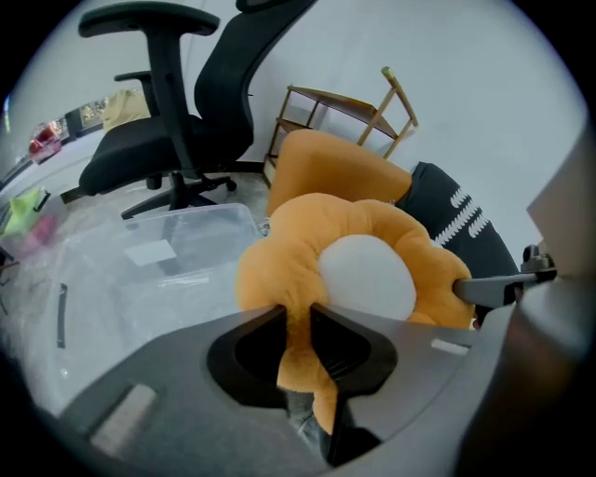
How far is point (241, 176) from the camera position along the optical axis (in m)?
0.954

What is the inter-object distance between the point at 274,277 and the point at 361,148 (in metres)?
0.349

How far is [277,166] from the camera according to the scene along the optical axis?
0.256 meters

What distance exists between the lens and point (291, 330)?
0.093 meters

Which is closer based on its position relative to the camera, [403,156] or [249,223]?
[249,223]

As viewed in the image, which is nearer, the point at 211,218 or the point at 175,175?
the point at 211,218

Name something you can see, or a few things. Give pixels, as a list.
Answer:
- clear storage bin (191,245)

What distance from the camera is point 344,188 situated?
1.005 ft

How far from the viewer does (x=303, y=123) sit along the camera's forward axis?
87.2 centimetres

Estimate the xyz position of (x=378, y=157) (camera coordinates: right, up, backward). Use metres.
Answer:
(0.225, 0.223, -0.332)

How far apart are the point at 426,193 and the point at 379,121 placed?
0.342 meters

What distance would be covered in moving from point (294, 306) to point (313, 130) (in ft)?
0.867

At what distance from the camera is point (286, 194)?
268mm

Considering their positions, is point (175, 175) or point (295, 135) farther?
point (175, 175)

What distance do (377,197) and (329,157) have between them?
0.933ft

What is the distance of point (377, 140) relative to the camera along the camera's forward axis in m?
0.622

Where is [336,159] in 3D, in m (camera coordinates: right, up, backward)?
(0.071, 0.142, -0.234)

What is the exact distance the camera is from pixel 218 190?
0.798 meters
